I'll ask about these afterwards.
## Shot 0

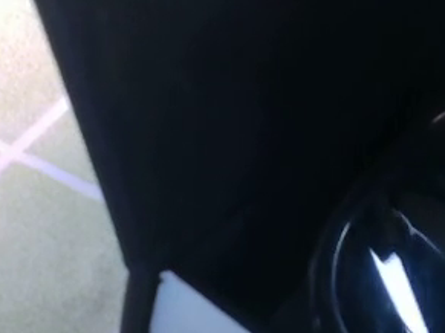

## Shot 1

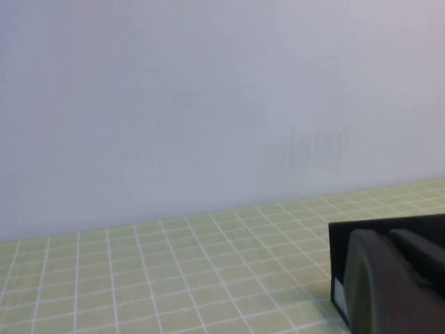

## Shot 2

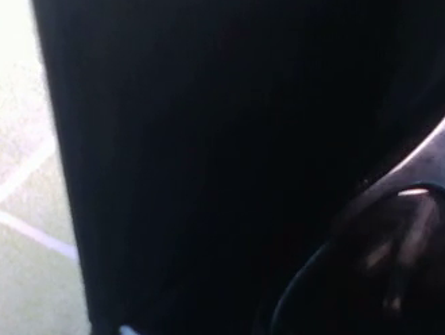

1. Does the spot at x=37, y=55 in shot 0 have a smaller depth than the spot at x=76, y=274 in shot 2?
No
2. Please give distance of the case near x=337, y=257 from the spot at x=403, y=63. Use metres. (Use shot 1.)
About 0.516 meters
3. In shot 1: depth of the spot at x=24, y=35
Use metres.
About 0.641 meters
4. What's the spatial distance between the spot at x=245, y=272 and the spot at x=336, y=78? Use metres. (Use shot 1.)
About 0.431 meters
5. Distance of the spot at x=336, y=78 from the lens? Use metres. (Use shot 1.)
About 0.812 meters
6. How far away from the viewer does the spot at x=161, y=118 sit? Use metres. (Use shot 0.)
About 0.112 meters
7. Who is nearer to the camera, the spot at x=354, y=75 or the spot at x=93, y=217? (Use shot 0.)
The spot at x=354, y=75
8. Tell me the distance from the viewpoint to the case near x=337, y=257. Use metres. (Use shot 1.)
About 0.509 meters
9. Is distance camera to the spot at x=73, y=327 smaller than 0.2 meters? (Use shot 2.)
Yes
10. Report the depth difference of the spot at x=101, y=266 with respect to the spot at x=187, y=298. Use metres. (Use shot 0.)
About 0.043 meters
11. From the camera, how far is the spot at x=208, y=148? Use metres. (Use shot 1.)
About 0.778 meters
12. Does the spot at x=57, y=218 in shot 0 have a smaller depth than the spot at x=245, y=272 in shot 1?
Yes
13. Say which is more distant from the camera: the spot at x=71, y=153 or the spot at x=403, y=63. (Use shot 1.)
The spot at x=403, y=63
